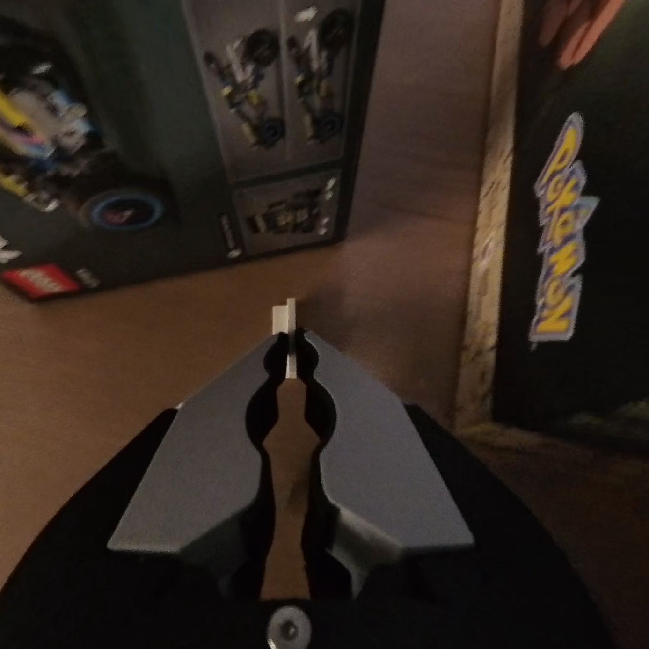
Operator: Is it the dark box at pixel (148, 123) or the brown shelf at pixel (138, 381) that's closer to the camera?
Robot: the dark box
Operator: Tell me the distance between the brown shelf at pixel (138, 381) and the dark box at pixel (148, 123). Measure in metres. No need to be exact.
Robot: 0.10m
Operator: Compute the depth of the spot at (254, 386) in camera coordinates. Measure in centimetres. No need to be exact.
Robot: 10cm
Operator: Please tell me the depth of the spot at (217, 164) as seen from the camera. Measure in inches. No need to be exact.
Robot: 5in
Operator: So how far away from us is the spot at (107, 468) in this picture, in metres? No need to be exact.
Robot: 0.07m
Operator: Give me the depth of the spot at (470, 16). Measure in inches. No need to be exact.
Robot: 10in
